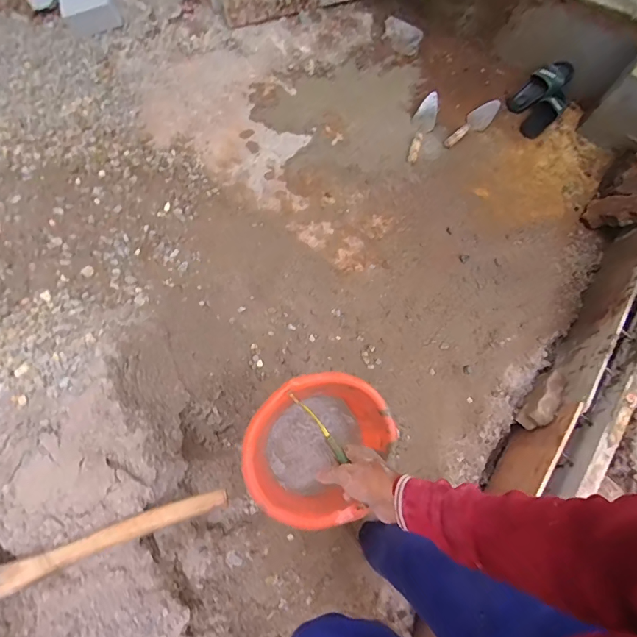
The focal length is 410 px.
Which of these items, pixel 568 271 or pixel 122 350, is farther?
pixel 568 271

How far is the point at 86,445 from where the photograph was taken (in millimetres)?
857

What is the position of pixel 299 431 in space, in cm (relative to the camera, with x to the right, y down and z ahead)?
(-4.1, 24.8, 90.2)

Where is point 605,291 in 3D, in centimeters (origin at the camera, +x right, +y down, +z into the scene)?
(110.1, -10.3, 157.9)

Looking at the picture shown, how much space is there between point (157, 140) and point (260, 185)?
42.4 cm

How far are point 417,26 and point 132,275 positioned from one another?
1.59 metres

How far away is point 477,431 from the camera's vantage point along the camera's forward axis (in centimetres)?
130.0

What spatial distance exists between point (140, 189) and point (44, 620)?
1.13 m

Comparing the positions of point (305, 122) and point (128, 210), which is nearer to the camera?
point (128, 210)

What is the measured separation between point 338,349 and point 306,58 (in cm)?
124.5

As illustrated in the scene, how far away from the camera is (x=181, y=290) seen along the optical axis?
4.122 ft

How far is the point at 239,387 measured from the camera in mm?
1232

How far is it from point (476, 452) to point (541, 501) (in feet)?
3.09

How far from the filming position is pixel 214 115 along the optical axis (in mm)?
1608

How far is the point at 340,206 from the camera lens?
1534mm

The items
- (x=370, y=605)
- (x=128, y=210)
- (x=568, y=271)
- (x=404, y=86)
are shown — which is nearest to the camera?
(x=370, y=605)

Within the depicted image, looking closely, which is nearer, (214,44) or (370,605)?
(370,605)

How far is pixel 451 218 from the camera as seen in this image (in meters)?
1.54

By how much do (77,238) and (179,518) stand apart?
2.737ft

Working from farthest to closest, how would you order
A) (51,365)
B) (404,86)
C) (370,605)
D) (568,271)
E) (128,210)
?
(404,86) → (568,271) → (128,210) → (370,605) → (51,365)

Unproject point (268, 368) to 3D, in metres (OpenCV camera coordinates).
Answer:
(-0.158, 0.158, 1.289)

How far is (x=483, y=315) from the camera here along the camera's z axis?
1.43 m

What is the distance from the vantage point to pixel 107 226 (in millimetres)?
1241
